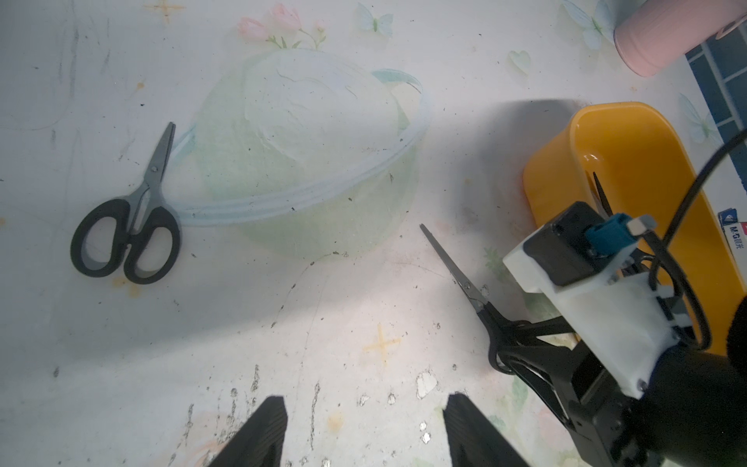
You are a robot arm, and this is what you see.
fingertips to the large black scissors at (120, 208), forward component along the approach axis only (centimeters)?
11.1

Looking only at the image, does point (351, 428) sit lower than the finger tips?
yes

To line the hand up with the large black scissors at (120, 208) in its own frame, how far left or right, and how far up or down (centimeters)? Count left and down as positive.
[+16.9, -3.0]

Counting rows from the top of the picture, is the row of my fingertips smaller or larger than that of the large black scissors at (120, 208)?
larger

